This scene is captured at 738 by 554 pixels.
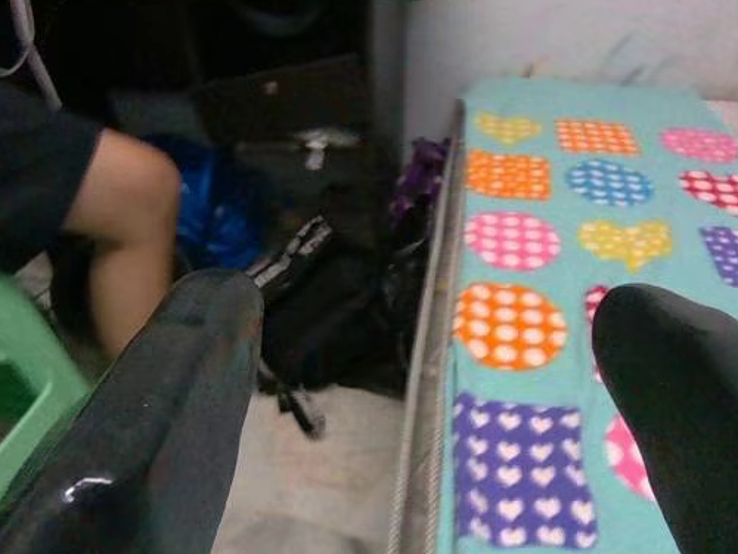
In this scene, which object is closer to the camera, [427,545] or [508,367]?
[427,545]

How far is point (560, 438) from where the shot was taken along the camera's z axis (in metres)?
0.521

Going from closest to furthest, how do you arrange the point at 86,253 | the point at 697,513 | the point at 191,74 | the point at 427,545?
1. the point at 697,513
2. the point at 427,545
3. the point at 86,253
4. the point at 191,74

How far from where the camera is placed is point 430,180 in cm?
120.1

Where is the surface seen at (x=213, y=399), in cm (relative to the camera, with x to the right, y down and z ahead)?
(-2.0, 1.5, 7.6)

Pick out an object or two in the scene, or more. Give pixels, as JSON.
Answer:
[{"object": "black bag", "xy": [335, 303]}]

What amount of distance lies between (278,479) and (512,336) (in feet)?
1.731

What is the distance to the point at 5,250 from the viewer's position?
2.288 ft

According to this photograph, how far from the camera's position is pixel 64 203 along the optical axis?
728mm

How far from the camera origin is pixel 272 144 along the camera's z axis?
1.047 meters

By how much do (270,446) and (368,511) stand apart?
0.677 ft

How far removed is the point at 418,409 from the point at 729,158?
736 millimetres

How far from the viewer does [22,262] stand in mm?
721

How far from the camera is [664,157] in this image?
965 millimetres

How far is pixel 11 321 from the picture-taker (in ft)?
2.391

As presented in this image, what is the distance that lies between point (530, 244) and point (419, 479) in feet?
1.199

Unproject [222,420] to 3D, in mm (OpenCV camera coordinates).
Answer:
(-19, 19, 81)

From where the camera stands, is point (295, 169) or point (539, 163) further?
point (295, 169)
